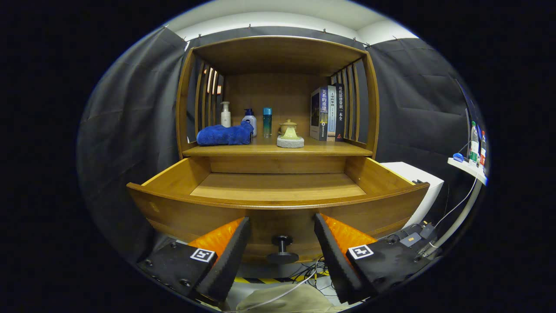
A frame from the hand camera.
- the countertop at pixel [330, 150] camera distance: 363 millimeters
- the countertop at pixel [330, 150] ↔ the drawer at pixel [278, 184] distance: 191 millimeters
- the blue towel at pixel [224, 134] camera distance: 389 millimeters
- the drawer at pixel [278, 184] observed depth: 422 millimeters
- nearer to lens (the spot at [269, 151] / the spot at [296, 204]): The spot at [296, 204]
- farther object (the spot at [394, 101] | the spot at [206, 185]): The spot at [394, 101]
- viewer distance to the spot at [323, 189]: 390 millimeters
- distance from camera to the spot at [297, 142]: 374 millimeters
